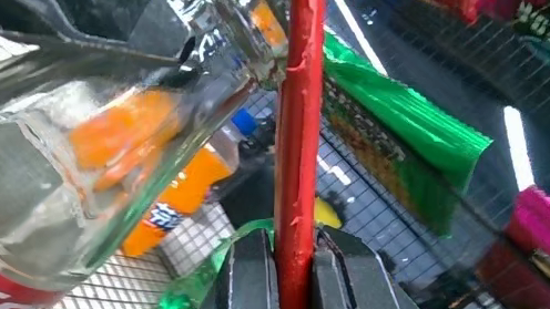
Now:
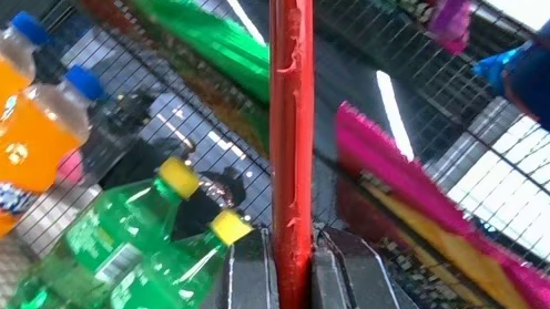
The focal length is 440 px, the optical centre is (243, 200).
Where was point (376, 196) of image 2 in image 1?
[547, 275]
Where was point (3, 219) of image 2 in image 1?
[156, 234]
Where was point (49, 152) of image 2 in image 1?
[203, 180]
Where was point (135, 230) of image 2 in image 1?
hidden
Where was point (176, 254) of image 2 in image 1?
hidden
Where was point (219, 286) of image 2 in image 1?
on the gripper
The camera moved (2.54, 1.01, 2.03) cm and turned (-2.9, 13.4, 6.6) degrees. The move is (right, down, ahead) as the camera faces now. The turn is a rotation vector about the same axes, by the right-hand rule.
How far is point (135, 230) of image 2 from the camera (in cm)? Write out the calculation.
Same point in image 1: hidden, so can't triangulate
Depth by eye ≈ 29.4 cm
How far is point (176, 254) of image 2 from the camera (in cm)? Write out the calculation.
Same point in image 1: hidden, so can't triangulate
Depth by eye ≈ 28.1 cm
